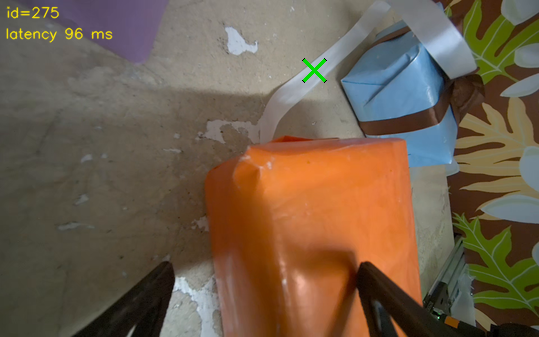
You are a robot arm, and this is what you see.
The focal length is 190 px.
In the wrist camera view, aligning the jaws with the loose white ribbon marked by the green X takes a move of five centimetres right and eight centimetres up.
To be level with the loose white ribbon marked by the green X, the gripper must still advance seventeen centimetres.
